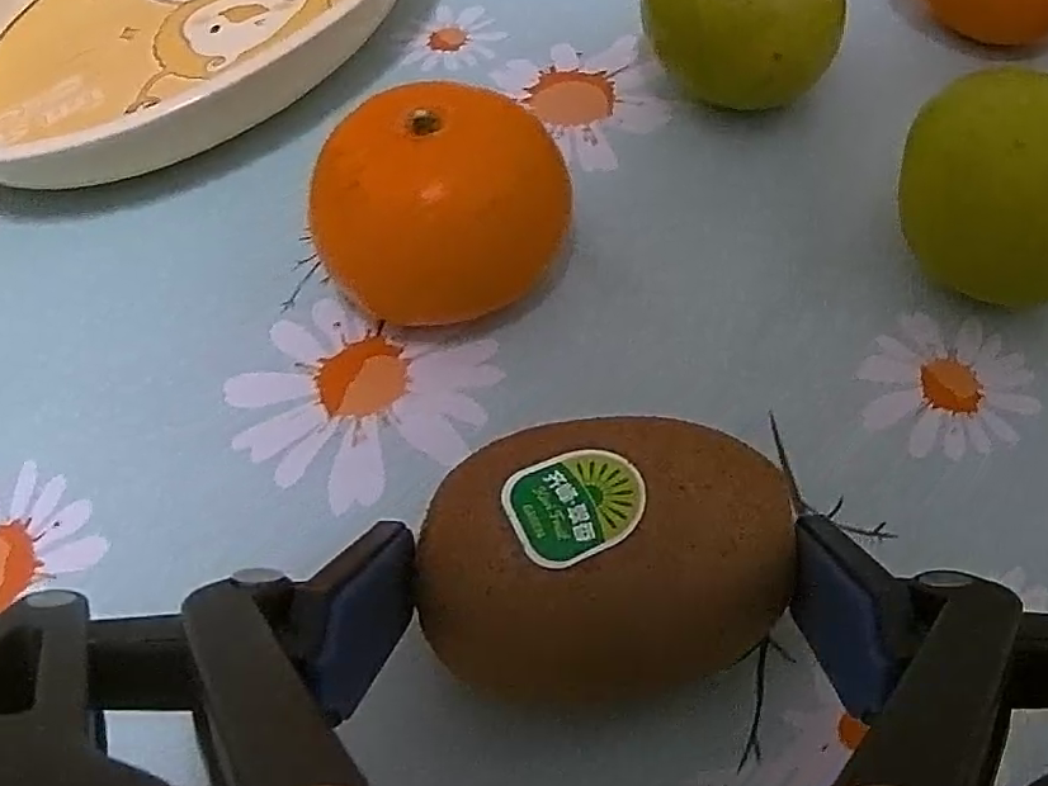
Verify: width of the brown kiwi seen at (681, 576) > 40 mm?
yes
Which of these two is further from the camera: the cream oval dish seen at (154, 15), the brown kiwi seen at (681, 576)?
the cream oval dish
